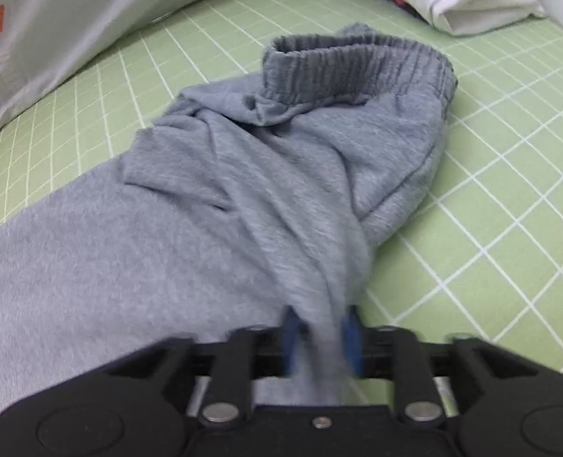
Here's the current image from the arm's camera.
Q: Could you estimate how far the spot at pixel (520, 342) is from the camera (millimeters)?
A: 153mm
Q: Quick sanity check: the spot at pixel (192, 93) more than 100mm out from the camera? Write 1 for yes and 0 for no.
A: 1
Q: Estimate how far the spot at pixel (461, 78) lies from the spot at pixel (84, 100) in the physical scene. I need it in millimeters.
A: 436mm
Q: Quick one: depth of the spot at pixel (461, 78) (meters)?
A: 0.272m
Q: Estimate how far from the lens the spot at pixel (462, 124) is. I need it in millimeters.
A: 240mm
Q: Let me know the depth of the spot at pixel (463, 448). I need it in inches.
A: 1.6in
